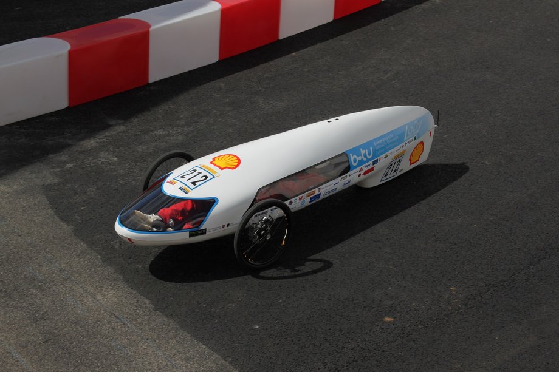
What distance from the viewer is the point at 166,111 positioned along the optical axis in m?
17.9

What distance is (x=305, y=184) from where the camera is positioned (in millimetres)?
13455

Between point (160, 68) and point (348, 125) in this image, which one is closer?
point (348, 125)

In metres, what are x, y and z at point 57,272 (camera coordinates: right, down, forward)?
(-1.95, 0.76, 12.74)

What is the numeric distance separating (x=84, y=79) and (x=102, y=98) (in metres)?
0.53

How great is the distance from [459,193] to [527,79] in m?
4.65

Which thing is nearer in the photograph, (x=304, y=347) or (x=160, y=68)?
(x=304, y=347)

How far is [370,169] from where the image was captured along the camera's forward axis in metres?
14.5

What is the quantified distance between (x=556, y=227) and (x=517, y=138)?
2.93 meters

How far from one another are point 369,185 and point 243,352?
4.23 meters

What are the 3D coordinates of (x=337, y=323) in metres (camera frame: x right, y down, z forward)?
(0.47, 1.11, 11.68)

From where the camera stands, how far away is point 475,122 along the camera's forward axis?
56.6 ft

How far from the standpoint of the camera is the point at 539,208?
14.3 m

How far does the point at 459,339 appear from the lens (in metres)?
11.3

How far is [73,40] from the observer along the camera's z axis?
18.0m

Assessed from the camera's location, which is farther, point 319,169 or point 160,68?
point 160,68

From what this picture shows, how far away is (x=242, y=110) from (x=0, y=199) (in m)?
4.20

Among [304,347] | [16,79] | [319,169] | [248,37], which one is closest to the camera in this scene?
[304,347]

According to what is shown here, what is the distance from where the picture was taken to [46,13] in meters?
22.4

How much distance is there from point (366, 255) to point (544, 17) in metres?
10.2

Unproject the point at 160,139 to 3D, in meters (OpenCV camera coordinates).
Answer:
(-1.38, -0.54, 16.77)

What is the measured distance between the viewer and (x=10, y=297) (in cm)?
1213

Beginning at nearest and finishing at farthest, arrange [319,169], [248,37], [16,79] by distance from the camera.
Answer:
[319,169] < [16,79] < [248,37]
